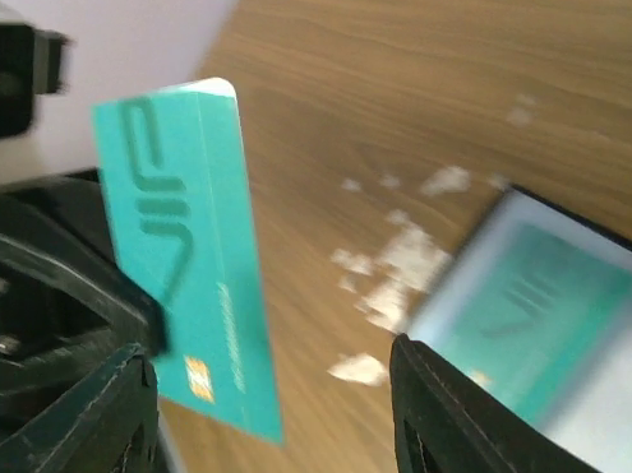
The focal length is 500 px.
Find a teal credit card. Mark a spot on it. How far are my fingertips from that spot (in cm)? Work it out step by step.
Where the fingertips would meet: at (274, 371), depth ≈ 9.6 cm
Teal credit card: at (169, 143), depth ≈ 11.9 cm
Forward = object depth - fingertip depth = 11.9 - 9.6 = 2.3 cm
Right of the fingertips ≈ -2.5 cm
Down from the fingertips ≈ -4.6 cm
Total distance = √(forward² + right² + down²) = √(2.3² + (-2.5)² + (-4.6)²) = 5.7 cm
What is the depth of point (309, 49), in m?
0.455
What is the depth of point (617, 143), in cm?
23.0
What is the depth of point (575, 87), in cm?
25.5
